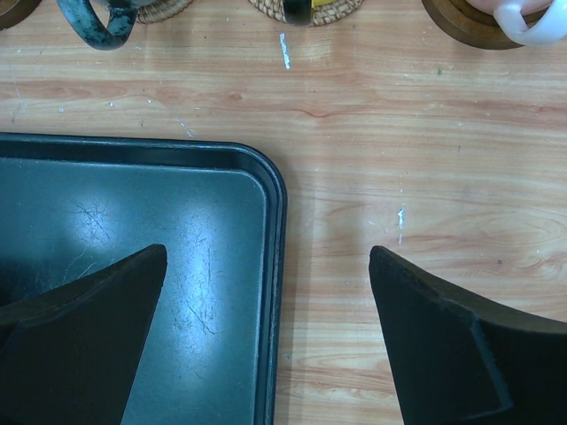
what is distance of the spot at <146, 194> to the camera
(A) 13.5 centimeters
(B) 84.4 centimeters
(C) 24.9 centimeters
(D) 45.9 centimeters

(C) 24.9 centimeters

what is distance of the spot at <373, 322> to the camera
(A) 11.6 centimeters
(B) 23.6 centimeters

(B) 23.6 centimeters

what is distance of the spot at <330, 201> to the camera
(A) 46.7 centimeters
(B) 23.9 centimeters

(B) 23.9 centimeters

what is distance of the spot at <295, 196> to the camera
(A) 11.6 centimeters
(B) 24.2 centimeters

(B) 24.2 centimeters

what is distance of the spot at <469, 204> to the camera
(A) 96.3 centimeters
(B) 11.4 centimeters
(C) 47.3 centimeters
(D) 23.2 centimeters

(D) 23.2 centimeters

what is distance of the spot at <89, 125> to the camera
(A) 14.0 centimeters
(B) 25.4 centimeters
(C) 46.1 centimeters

(B) 25.4 centimeters

